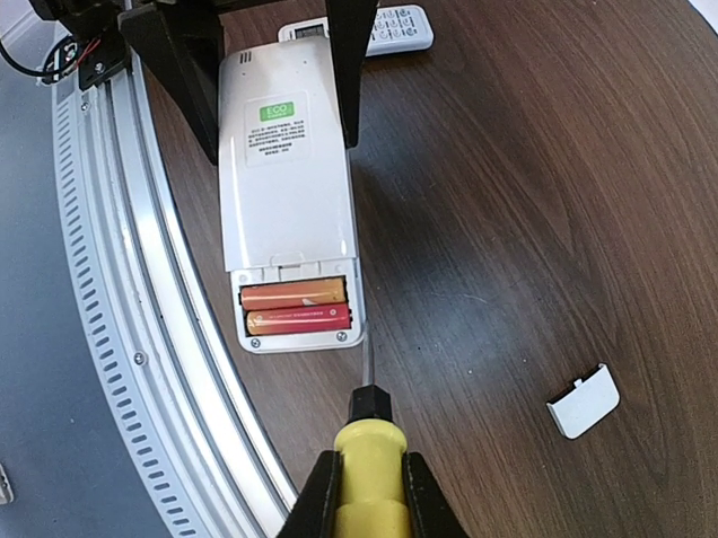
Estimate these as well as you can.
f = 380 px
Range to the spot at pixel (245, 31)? about 31.6 cm
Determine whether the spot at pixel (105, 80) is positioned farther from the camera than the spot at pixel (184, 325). yep
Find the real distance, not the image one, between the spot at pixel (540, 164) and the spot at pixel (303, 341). about 23.9 cm
